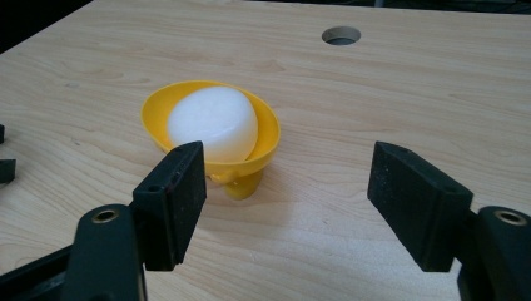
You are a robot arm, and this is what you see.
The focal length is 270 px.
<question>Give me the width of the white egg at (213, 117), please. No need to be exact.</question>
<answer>About 6 centimeters.</answer>
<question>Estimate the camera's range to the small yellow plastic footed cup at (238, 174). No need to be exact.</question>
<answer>The depth is 19 centimeters.</answer>
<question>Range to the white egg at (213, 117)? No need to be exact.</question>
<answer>It's roughly 19 centimeters from the lens.</answer>
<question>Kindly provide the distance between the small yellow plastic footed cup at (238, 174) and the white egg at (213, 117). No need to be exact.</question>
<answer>Approximately 4 centimeters.</answer>
